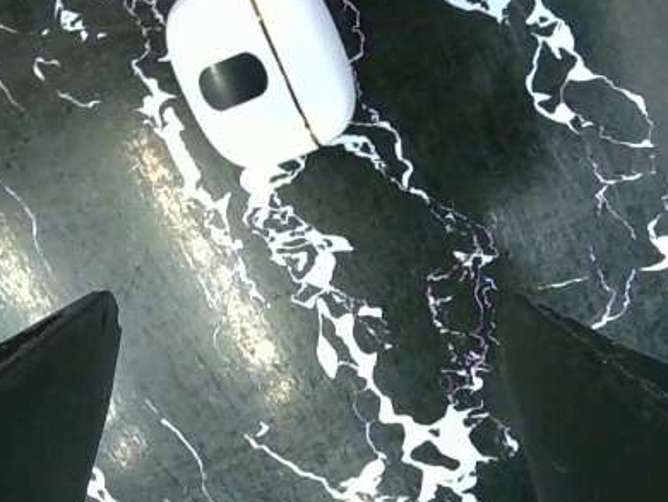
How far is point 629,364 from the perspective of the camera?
10.1 centimetres

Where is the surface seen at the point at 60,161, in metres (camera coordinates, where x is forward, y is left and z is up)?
(0.213, 0.089, 0.029)

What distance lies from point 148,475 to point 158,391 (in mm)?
40

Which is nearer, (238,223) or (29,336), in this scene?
(29,336)

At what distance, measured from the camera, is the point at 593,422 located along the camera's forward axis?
101 millimetres

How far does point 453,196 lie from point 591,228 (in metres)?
0.044

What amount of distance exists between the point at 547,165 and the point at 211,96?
10.0cm

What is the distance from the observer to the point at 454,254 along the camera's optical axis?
214 millimetres

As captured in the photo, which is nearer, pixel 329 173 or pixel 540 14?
pixel 540 14

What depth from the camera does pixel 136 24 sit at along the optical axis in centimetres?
19.4

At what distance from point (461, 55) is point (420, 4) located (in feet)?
0.061

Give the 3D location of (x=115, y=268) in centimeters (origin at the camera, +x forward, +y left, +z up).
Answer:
(22.6, 7.4, -0.6)

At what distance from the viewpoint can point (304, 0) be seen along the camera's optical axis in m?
0.170

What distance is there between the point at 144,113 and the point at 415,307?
10.6 centimetres

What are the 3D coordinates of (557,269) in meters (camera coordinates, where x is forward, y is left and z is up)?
(0.214, -0.070, -0.006)

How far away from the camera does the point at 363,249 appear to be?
216 mm

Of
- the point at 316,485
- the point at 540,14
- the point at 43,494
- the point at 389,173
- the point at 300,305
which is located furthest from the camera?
the point at 316,485

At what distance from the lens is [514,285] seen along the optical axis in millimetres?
217

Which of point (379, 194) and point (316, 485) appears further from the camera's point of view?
point (316, 485)

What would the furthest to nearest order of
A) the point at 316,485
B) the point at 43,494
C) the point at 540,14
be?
the point at 316,485, the point at 540,14, the point at 43,494

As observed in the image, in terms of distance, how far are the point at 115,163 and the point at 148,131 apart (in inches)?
0.63

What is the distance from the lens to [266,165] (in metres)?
0.190

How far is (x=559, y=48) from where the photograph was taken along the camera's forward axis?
0.187 m
